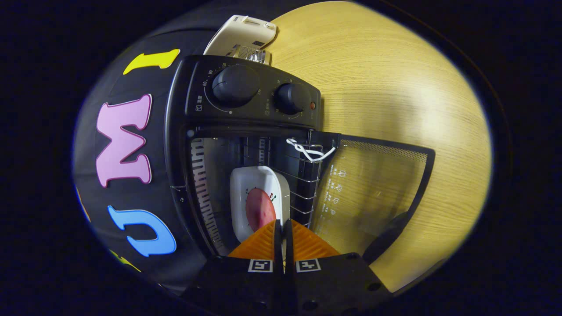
further back: the black toaster oven at (246, 131) or the white rectangular dish at (259, 202):
white rectangular dish
the dark handle at (386, 237) depth from viewpoint (cm):
15.0
pixel (352, 92) depth (cm):
16.6
pixel (261, 207) depth (from camera) (cm):
19.1
sensor-to-pixel (264, 235) distance (cm):
11.2
pixel (343, 73) depth (from camera) (cm):
16.6
line length the white rectangular dish at (259, 202) to the black toaster oven at (246, 131) (cm):
12.0
